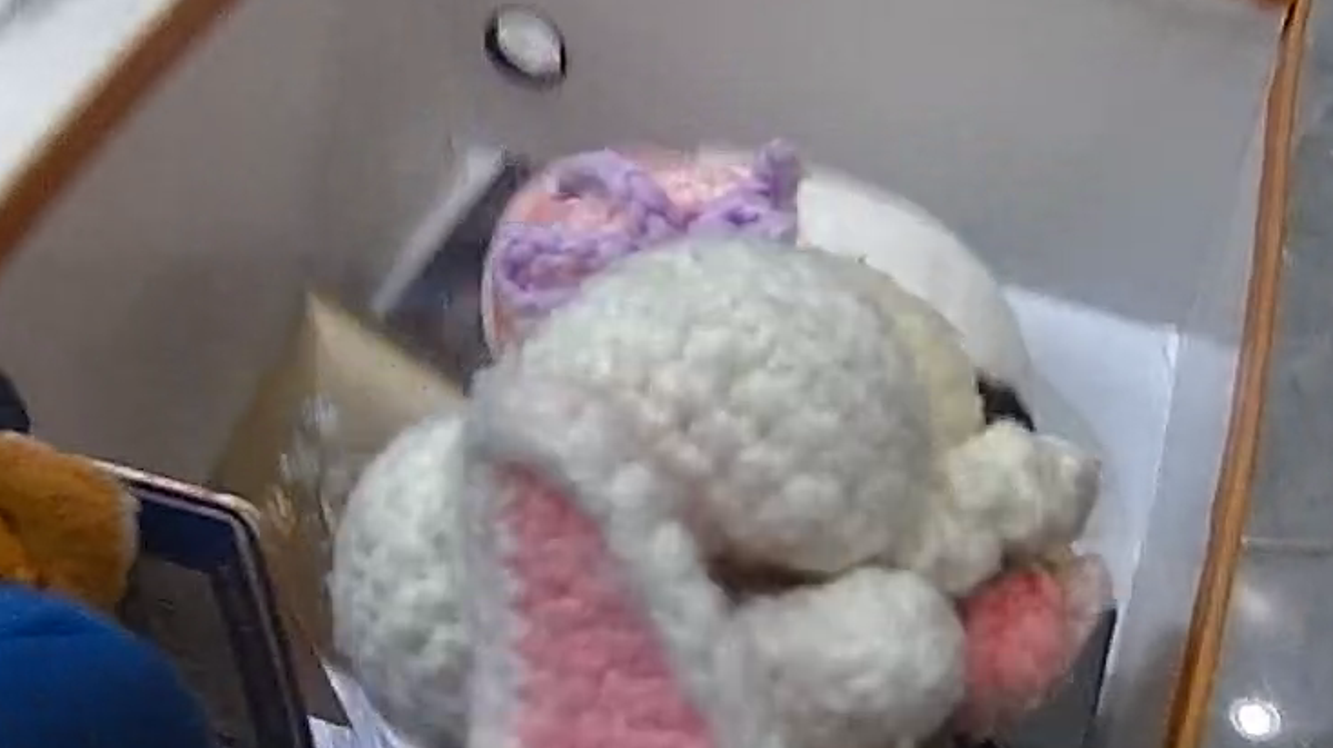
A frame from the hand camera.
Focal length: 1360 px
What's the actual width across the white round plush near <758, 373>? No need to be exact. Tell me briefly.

A gripper closing on the white round plush near <758, 373> needs an opening of about 3cm.

